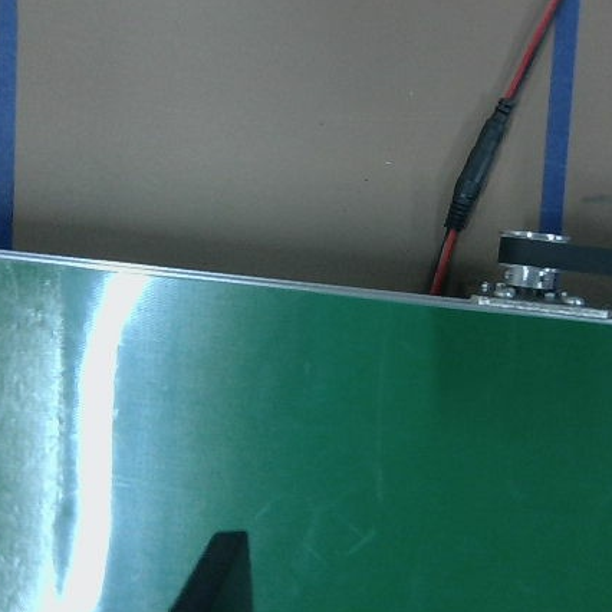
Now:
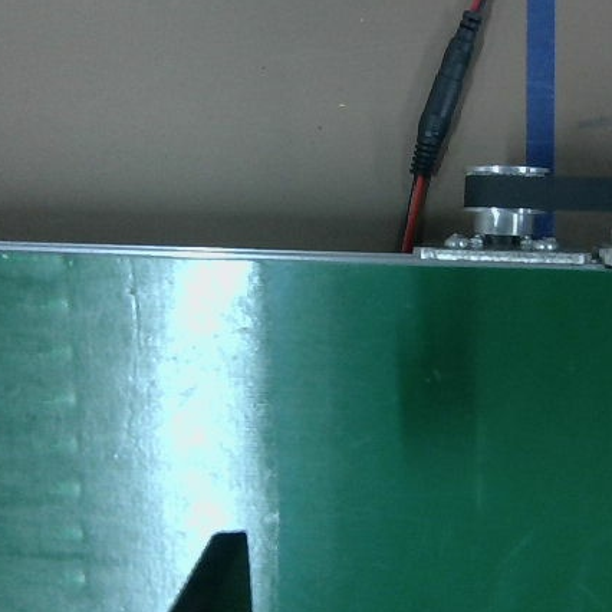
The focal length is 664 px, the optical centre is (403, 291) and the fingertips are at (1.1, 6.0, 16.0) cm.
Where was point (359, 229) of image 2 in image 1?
[397, 268]
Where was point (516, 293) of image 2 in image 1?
[552, 337]
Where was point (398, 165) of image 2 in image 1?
[433, 218]
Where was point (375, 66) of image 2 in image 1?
[420, 133]
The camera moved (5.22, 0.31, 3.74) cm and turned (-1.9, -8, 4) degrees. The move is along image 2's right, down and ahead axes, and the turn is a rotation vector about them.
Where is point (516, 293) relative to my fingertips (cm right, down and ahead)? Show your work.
Match in image 1: (552, 337)
Lens distortion: small
Corrected for the turn = (552, 337) rotated by (1.9, 8, -4) degrees = (655, 302)
Parallax in x = 655 - 516 = 139 px
Pixels from centre = 655 - 403 = 252 px
Depth = (focal length · move right - pixels from centre · move ahead) / parallax = (664 · 5.22 - 252 · 3.74) / 139 = (3466.08 - 942.48) / 139 = 2523.6 / 139 = 18.2 cm
Right of the camera = (x - centre x) · depth / focal length = (516 - 403) · 18.2 / 664 = 3.1 cm
Down from the camera = (y - centre y) · depth / focal length = (293 - 291) · 18.2 / 664 = 0.1 cm
Offset = (right, down, depth) - fingertips = (3.1, 0.1, 18.2) - (1.1, 6.0, 16.0) = (2.0, -5.9, 2.2) cm
Between the fingers? no
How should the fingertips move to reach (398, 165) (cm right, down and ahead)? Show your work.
Match in image 1: (433, 218)
Lens distortion: small
Corrected for the turn = (433, 218) rotated by (1.9, 8, -4) degrees = (521, 189)
Parallax in x = 521 - 398 = 123 px
Pixels from centre = 521 - 403 = 118 px
Depth = (focal length · move right - pixels from centre · move ahead) / parallax = (664 · 5.22 - 118 · 3.74) / 123 = (3466.08 - 441.32) / 123 = 3024.76 / 123 = 24.6 cm
Right of the camera = (x - centre x) · depth / focal length = (398 - 403) · 24.6 / 664 = -0.2 cm
Down from the camera = (y - centre y) · depth / focal length = (165 - 291) · 24.6 / 664 = -4.7 cm
Offset = (right, down, depth) - fingertips = (-0.2, -4.7, 24.6) - (1.1, 6.0, 16.0) = (-1.3, -10.7, 8.6) cm
Between the fingers? no
